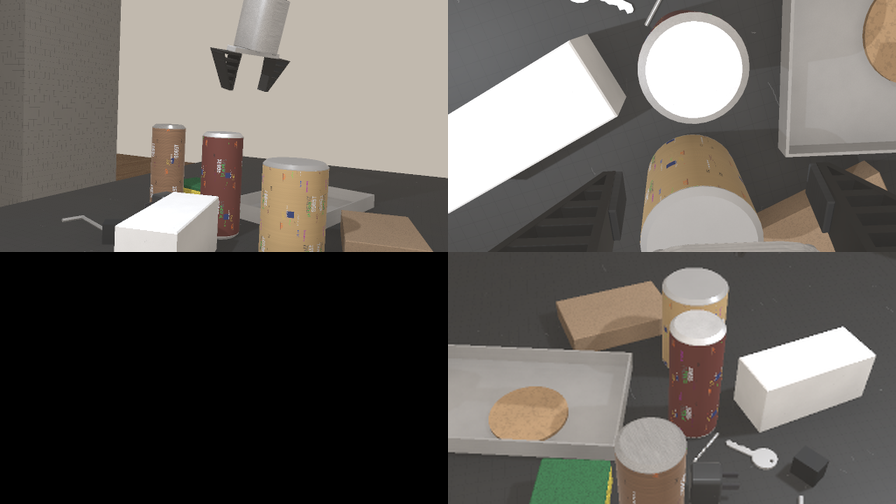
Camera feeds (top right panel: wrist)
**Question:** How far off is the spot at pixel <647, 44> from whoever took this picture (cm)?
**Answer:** 19.3 centimeters

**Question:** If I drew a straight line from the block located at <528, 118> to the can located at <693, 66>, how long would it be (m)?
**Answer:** 0.131 meters

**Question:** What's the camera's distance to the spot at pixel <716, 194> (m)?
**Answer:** 0.239 meters

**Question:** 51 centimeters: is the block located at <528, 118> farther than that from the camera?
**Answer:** no

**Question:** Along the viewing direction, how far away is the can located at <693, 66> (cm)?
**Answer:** 19.4 centimeters

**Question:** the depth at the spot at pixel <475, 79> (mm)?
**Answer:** 328 millimeters

